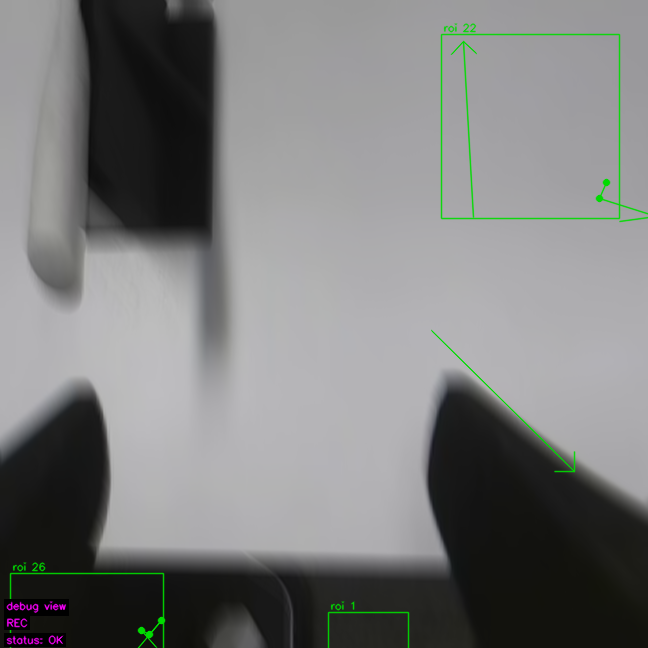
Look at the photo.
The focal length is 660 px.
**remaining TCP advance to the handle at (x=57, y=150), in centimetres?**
The handle at (x=57, y=150) is 16.7 cm ahead.

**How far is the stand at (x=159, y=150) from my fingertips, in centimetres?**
That's about 30.4 cm.

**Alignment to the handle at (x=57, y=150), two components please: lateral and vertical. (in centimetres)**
Roughly 8.1 cm left and 1.8 cm up.

